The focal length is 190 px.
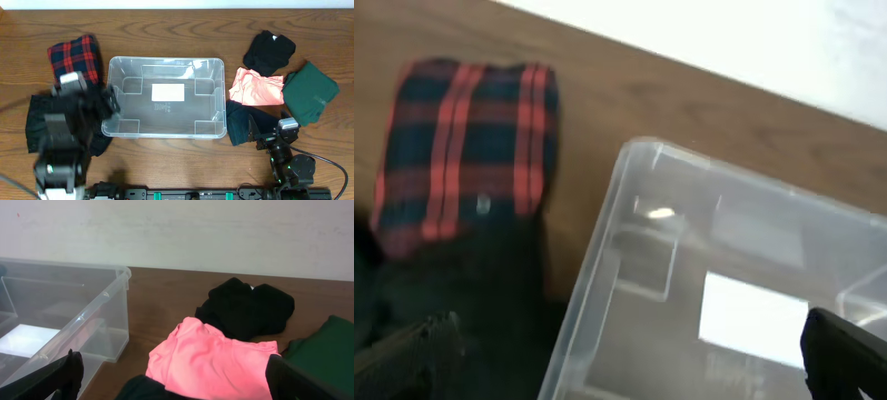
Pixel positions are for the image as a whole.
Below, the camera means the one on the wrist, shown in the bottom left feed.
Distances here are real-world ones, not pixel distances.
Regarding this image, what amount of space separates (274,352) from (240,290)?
168 millimetres

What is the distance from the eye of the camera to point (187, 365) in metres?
0.235

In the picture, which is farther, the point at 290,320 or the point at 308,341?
the point at 290,320

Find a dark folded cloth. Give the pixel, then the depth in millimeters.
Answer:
[148,393], 232 millimeters

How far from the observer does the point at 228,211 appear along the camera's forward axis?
0.513 m

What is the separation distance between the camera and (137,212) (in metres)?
0.559

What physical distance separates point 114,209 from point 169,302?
13.88 inches

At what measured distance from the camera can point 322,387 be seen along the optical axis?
0.064m

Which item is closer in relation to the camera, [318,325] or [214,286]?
[318,325]

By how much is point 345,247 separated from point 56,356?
0.683 meters

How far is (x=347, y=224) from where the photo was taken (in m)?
0.476

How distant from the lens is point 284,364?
0.082 metres

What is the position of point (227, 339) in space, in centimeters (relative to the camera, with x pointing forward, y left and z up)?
(29.5, -8.0, -6.2)

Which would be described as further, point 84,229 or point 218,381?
point 84,229

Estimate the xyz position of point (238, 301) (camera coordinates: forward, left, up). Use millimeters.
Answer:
(370, -121, -3)

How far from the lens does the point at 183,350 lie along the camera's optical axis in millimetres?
249

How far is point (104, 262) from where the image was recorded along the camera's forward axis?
662 millimetres

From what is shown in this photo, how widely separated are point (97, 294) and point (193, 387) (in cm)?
22.3
